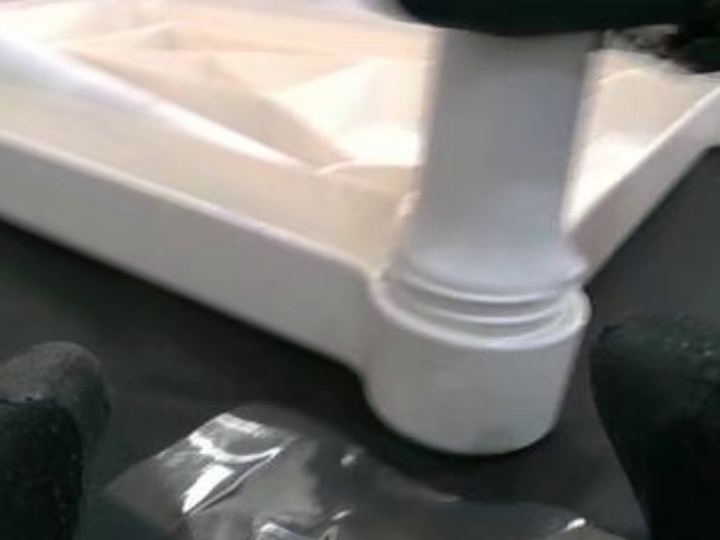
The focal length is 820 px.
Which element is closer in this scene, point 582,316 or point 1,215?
point 582,316

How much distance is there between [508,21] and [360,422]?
0.375ft

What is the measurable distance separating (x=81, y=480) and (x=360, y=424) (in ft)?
0.46

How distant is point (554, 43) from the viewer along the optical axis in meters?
0.17

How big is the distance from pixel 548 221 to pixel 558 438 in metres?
0.06

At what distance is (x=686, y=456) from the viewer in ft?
0.27

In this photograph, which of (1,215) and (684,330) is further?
(1,215)

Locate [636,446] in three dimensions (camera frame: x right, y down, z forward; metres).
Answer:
(0.030, 0.020, 0.092)

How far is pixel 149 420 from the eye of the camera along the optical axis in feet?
0.71

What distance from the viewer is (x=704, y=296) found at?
1.033 ft

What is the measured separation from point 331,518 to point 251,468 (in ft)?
0.09

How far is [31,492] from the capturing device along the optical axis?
7.3 centimetres

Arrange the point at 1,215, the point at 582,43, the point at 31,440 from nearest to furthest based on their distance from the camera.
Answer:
the point at 31,440 < the point at 582,43 < the point at 1,215

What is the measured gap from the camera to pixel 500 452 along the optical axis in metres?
0.21

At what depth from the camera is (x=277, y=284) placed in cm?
24.8

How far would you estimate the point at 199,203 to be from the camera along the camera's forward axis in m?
0.26

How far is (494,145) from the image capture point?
0.626 feet

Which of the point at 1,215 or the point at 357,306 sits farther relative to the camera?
the point at 1,215

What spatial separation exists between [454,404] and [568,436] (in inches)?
1.40

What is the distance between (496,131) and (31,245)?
19.8 cm

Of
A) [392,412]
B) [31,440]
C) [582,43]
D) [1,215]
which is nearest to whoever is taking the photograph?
[31,440]

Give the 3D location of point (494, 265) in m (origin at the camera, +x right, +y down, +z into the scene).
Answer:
(0.033, -0.001, 0.204)

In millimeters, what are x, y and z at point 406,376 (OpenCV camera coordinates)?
(12, 28, 216)
